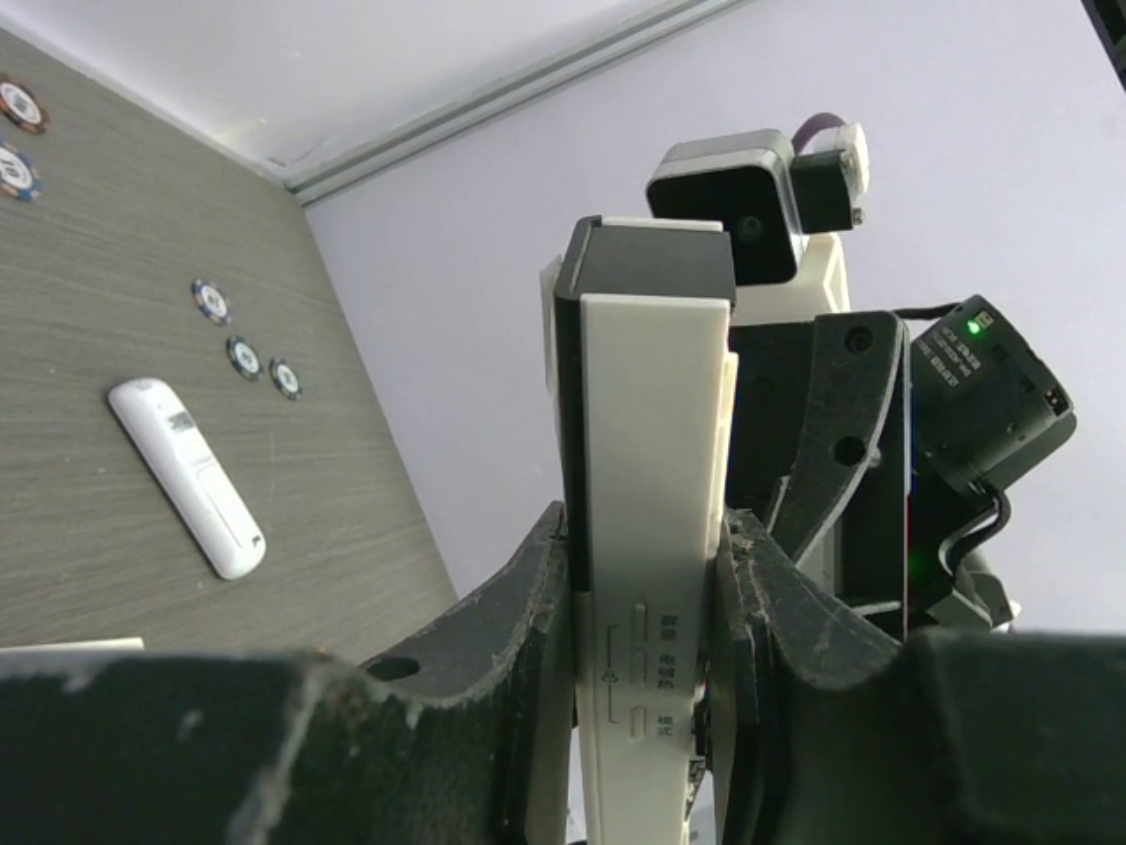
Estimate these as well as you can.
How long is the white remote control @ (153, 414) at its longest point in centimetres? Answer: 14.2
